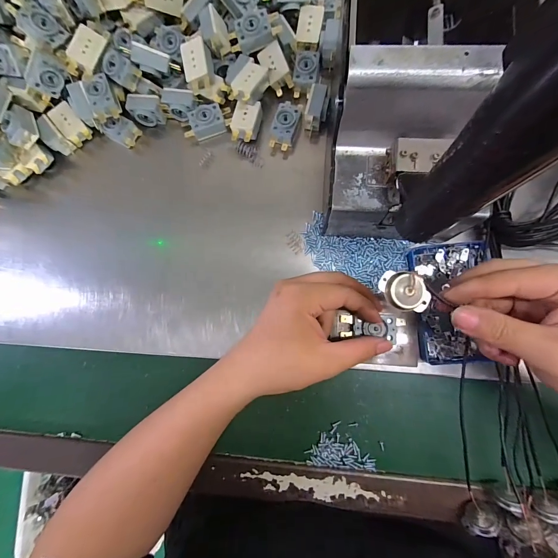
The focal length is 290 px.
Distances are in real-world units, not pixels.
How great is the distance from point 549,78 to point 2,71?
46.1 centimetres

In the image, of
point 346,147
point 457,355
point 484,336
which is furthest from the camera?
point 457,355

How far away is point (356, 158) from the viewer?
23.2 centimetres

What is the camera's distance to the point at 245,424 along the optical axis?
307mm

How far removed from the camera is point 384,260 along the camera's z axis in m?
0.292

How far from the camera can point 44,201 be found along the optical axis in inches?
14.20

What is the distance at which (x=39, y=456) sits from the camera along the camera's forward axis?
37.5cm

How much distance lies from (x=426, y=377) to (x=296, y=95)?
34.3cm

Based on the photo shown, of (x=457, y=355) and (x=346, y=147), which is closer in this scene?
(x=346, y=147)

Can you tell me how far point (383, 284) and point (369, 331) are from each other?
0.234 feet

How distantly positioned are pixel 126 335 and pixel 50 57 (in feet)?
0.975

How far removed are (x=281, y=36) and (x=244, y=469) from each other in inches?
18.50

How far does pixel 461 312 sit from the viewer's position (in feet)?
0.628

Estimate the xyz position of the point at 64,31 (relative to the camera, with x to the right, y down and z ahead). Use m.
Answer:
(-0.225, -0.260, 0.301)

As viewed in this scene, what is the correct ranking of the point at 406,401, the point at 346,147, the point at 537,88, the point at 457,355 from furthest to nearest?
1. the point at 406,401
2. the point at 457,355
3. the point at 346,147
4. the point at 537,88

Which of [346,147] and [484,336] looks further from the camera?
[346,147]

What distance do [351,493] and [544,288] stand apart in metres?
0.254

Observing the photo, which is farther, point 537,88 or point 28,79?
point 28,79

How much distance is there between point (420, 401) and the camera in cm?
30.0

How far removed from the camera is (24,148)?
0.319 metres

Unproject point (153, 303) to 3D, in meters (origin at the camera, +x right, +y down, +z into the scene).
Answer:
(-0.137, 0.027, 0.311)

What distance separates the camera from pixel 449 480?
0.286 metres

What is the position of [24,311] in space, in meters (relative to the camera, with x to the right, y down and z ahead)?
(-0.288, 0.037, 0.324)
